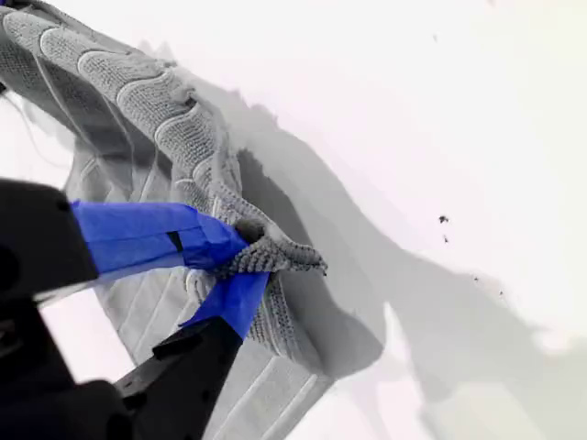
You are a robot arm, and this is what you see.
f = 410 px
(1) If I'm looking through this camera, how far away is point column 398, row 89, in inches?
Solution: 6.1 in or so.
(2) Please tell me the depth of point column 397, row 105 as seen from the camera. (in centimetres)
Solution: 15.6 cm.
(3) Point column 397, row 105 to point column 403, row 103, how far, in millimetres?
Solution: About 2 mm, straight-line.
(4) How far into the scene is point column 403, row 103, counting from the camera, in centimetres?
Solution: 15.5 cm or so.
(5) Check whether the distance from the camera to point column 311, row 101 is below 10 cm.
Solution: no
